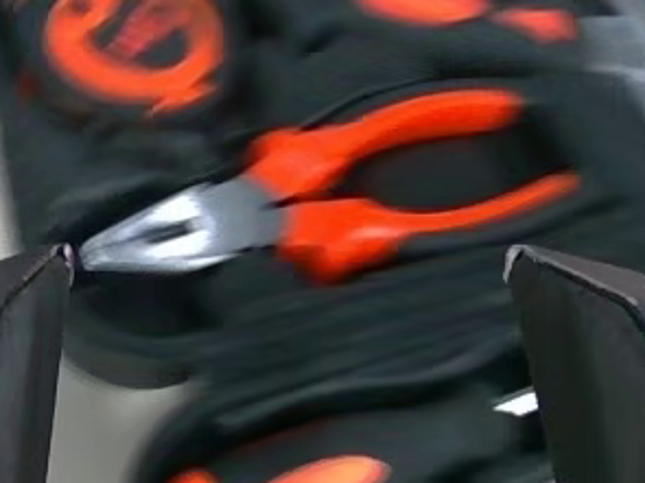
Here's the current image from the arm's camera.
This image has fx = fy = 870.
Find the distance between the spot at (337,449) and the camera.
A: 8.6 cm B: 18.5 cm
B: 18.5 cm
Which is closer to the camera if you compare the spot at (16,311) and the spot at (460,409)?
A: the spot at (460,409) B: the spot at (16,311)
B: the spot at (16,311)
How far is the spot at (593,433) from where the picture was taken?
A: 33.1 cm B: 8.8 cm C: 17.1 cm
B: 8.8 cm
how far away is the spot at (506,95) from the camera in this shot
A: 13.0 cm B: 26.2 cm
B: 26.2 cm
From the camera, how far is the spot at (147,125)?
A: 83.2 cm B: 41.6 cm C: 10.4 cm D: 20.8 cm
D: 20.8 cm
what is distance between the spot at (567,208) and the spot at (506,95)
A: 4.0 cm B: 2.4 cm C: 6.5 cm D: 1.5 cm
A: 4.0 cm
